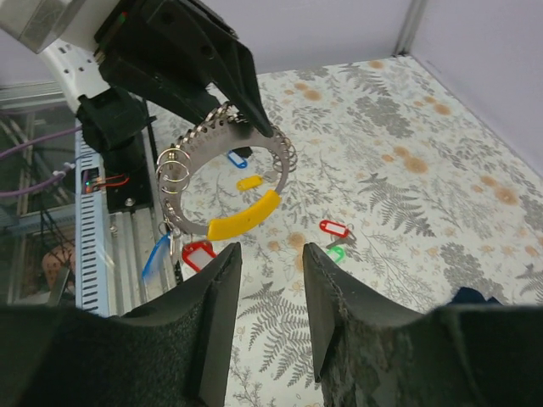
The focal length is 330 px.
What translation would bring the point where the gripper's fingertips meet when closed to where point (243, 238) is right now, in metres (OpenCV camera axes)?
(-0.047, 0.030, 0.365)

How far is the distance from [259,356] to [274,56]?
718 millimetres

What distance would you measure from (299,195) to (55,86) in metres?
0.58

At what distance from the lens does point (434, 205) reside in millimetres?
584

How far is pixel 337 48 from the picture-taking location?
0.89m

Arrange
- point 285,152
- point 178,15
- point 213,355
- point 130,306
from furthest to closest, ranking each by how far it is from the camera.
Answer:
point 130,306, point 285,152, point 178,15, point 213,355

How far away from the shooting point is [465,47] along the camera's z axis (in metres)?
0.77

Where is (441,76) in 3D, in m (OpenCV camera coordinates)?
(0.430, -0.336, 0.846)

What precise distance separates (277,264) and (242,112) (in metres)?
0.29

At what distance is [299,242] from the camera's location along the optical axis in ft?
1.70

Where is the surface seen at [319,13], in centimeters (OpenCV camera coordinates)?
(10.9, -47.0, 80.0)

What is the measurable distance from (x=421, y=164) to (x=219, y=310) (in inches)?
25.27

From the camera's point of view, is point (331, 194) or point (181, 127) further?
point (181, 127)

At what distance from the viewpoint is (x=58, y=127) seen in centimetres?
69.3

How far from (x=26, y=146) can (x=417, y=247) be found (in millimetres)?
686

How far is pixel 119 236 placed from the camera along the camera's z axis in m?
0.50

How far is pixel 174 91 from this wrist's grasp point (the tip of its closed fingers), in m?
0.15

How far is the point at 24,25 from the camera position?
0.16 metres

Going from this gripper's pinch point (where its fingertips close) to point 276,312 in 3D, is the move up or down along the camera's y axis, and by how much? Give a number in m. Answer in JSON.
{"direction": "down", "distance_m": 0.124}

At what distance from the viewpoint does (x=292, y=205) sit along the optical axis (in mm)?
560

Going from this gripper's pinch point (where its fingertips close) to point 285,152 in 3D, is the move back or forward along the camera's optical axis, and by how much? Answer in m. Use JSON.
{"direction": "forward", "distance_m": 0.145}

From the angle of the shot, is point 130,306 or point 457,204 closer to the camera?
point 130,306

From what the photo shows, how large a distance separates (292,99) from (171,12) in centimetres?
56.4

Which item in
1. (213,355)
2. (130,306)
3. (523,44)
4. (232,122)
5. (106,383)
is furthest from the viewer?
(523,44)

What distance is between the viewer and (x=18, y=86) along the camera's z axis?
692 millimetres

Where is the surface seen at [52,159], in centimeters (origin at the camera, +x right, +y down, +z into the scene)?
(-40.1, -8.6, 59.3)

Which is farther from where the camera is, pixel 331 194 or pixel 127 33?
pixel 331 194
